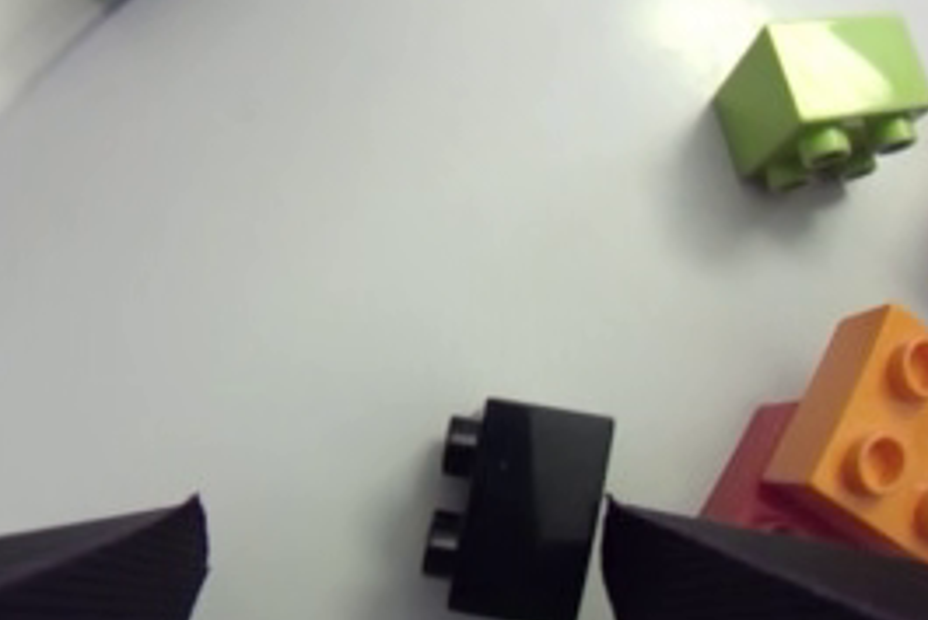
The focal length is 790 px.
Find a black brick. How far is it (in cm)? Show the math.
Position in the image: (520, 506)
Opposite edges: (496, 617), (535, 403)
Apparent size = sqrt((535 - 496)**2 + (617 - 403)**2) = 218 px
Physical size ~ 3.0 cm
Distance from the camera = focal length * physical size / apparent size = 790 * 3.0 / 218 = 10.9 cm
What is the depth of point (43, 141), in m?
0.156
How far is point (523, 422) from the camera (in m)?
0.105
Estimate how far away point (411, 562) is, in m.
0.139
